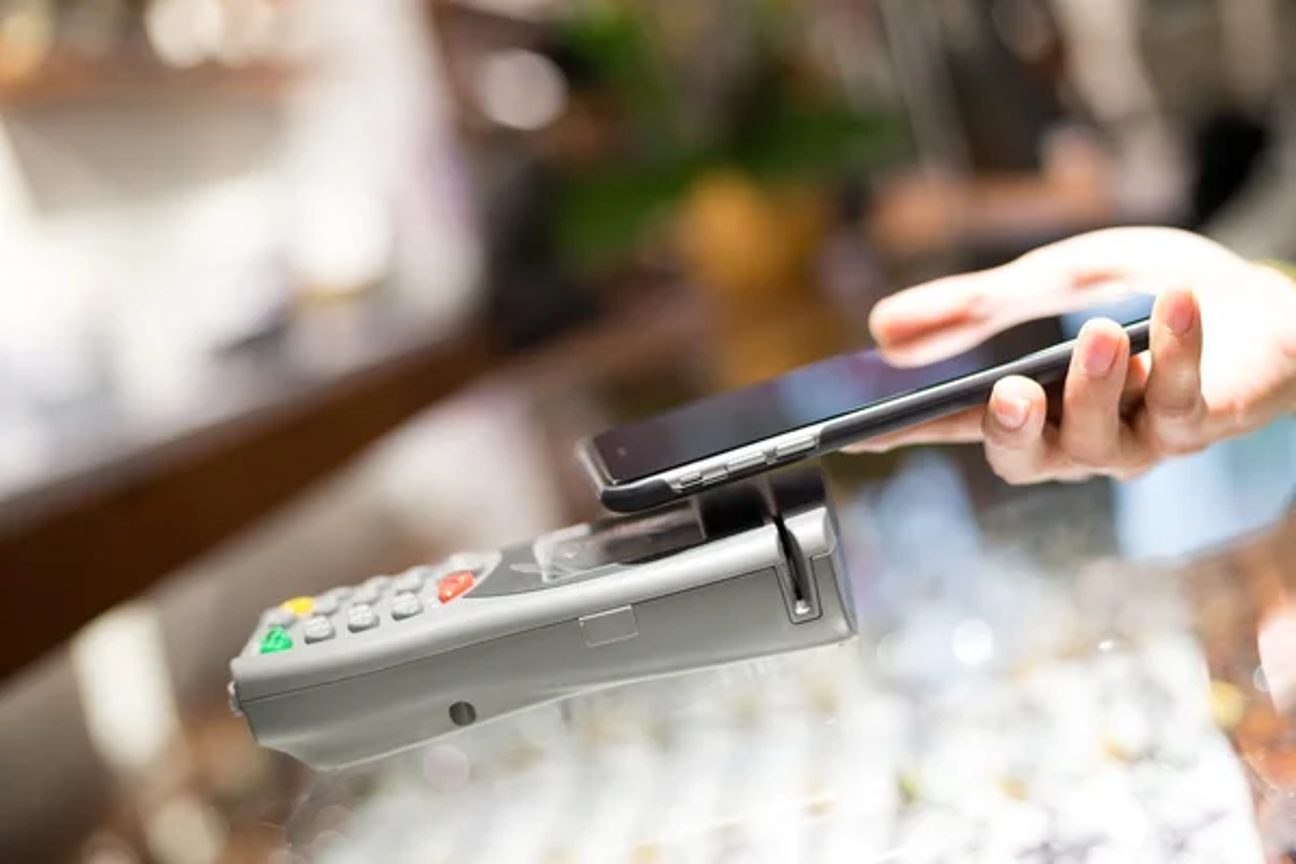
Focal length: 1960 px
Input: Let me know the depth of the gray plastic casing. In centimeters, please.
Output: 49.3
Input: Looking at this photo, is the phone held over terminal farther from the camera than the point at column 983, row 506? (Y/N)
Output: N
Input: Estimate the camera's range to the point at column 1243, row 396. In centimeters, please.
Output: 54.9
Input: i need the depth for the point at column 1094, row 603
In centimeters, please.
Output: 55.6
Input: What's the distance from my viewpoint to the point at column 1119, row 601? In centimeters, please.
Output: 55.2
Input: what is distance between the point at column 1119, row 601 and the phone held over terminal @ column 815, row 413
In centimeters, please.
Output: 11.1
